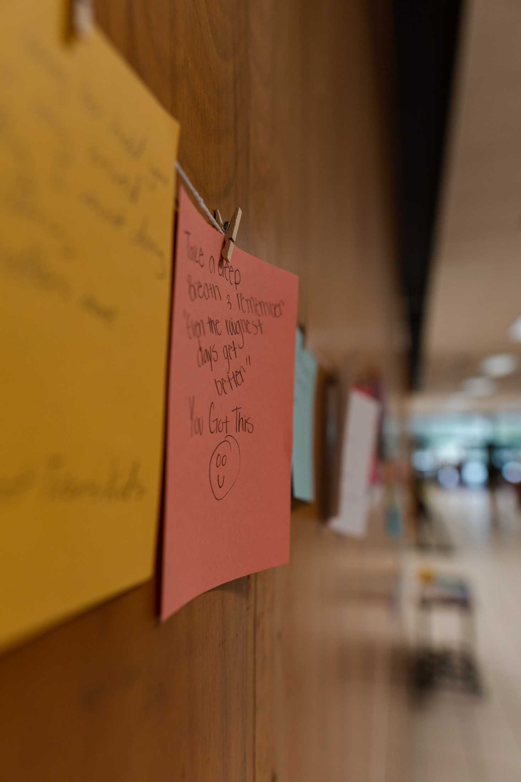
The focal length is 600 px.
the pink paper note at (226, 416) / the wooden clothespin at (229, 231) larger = pink paper note
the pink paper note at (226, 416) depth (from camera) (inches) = 13.9
